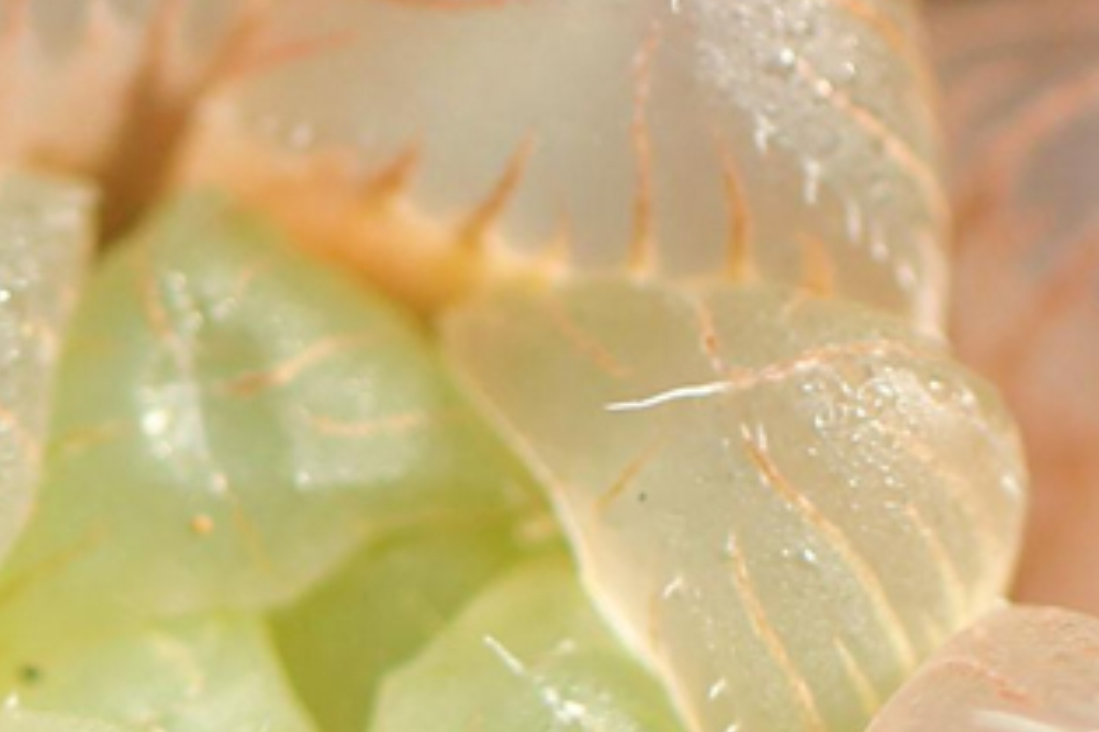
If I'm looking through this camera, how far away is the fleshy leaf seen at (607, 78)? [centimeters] 5.9 cm
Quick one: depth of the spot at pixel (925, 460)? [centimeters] 5.7 cm
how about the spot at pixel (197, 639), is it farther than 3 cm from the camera yes
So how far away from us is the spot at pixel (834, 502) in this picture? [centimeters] 5.7 cm
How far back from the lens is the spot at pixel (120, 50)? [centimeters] 6.2 cm
